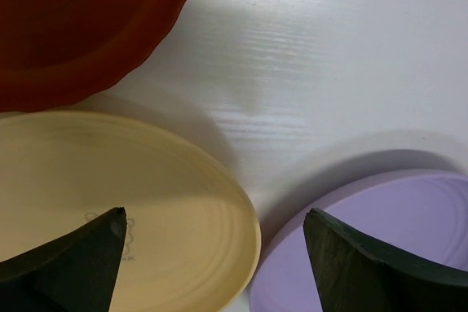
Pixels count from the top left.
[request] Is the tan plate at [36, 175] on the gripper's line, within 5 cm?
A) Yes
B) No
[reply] B) No
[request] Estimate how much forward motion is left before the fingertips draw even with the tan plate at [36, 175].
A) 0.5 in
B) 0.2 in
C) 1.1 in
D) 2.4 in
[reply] C) 1.1 in
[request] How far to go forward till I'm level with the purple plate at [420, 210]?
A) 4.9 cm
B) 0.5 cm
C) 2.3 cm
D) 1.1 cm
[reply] A) 4.9 cm
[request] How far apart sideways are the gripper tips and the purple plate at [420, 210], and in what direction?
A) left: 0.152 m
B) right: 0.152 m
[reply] B) right: 0.152 m
